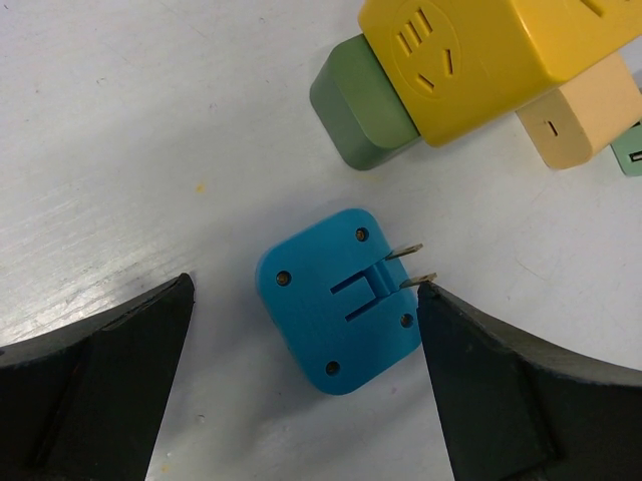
Laterally, the blue plug at pixel (341, 313) lies away from the gripper tips by 1.4 centimetres to the right.
From the end effector fingertips to the peach adapter at pixel (577, 120) it is 14.3 centimetres.
Counting only the direction the gripper points, the green power strip at pixel (361, 100) is ahead of the jaw tips by 5.2 centimetres.
Laterally, the yellow adapter at pixel (482, 60) lies away from the gripper tips by 5.0 centimetres to the right.
The TCP must translate sideways to align with the green power strip at pixel (361, 100), by 2.1 centimetres to the right.
